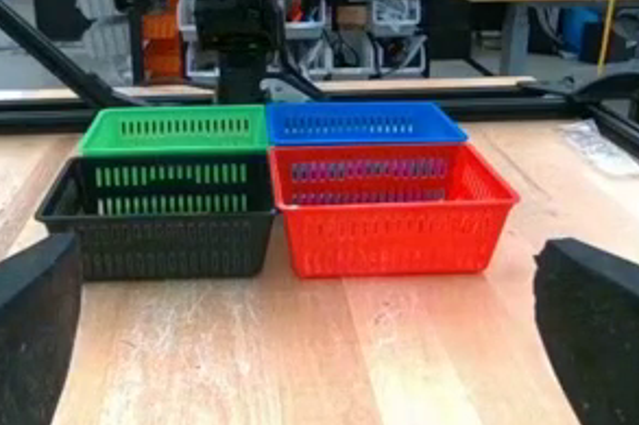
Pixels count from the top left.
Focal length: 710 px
In camera coordinates, the blue tray seen at column 315, row 123 has a depth of 0.607 m.
Seen from the camera, the red tray seen at column 393, row 210 lies at a depth of 0.430 m.
Edge to edge, the red tray seen at column 393, row 210 spans 0.140 m.
